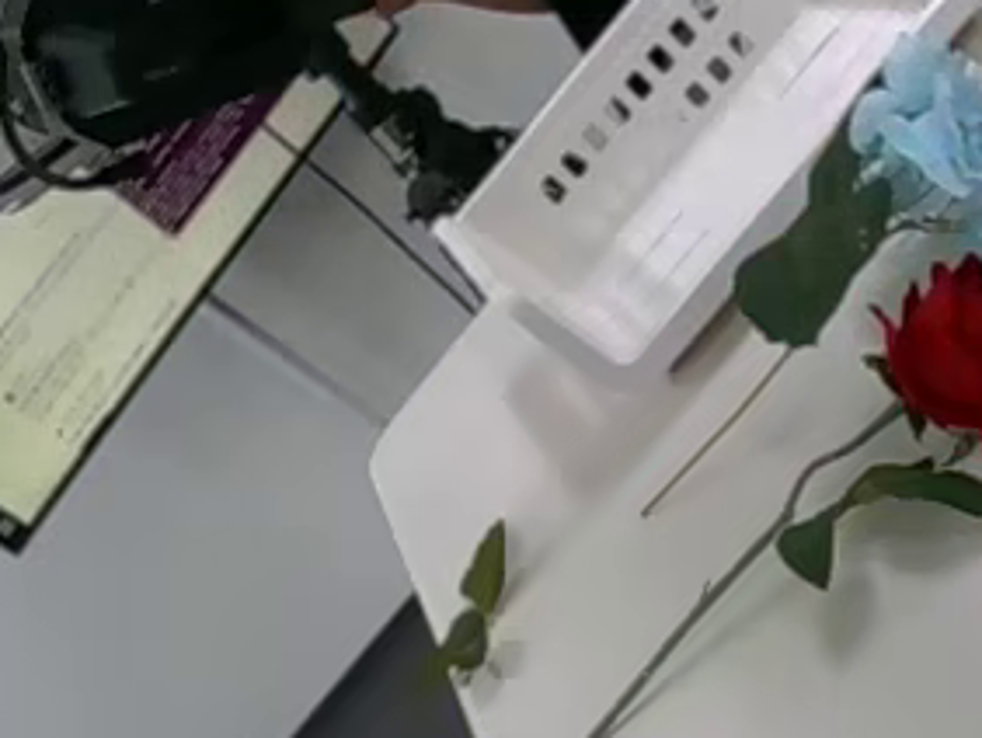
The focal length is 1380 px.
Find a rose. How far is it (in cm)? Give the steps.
Pixel: (966, 346)
Edge pixels: (933, 421), (981, 265)
Size in pixels = √((981 - 933)² + (421 - 265)²) = 163 px
Actual size ≈ 6.9 cm
Depth = focal length × actual size / size in pixels = 1380 × 6.9 / 163 = 58.4 cm
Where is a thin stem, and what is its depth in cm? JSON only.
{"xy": [621, 694], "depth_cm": 71.7}
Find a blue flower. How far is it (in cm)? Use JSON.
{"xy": [934, 130], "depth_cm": 59.8}
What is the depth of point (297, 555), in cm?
276.7
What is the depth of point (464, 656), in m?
0.850
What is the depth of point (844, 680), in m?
0.593
